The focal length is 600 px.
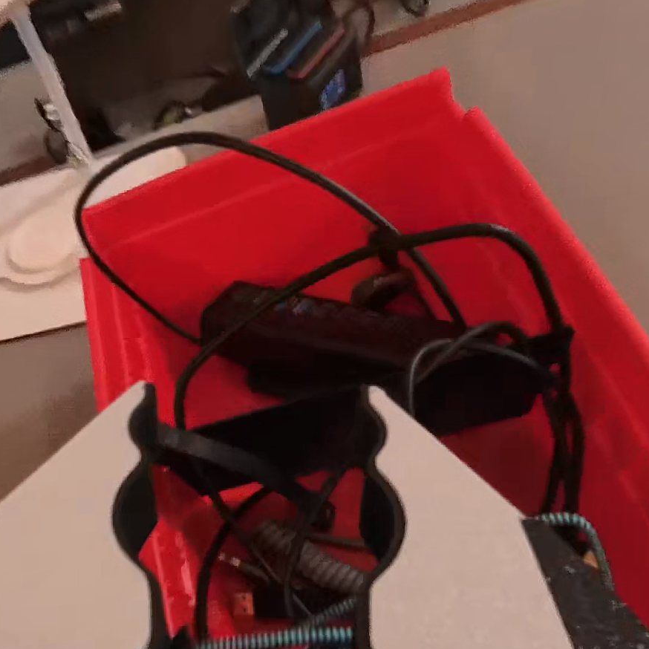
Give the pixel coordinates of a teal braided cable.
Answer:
[274,639]

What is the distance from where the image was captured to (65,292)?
442mm

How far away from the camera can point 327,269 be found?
0.310 m

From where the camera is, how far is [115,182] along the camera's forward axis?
50.7 cm

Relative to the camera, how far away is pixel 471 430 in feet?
1.108

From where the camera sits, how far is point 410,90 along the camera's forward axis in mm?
350

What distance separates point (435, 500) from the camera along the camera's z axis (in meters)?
0.095

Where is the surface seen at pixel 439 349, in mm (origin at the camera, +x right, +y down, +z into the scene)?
(45, 14, 253)

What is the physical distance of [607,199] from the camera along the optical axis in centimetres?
42.4

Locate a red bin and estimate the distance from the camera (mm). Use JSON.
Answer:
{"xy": [626, 354], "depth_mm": 247}

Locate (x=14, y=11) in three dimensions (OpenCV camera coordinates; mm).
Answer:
(-180, -172, 369)

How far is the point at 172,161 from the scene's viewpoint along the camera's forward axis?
0.512m
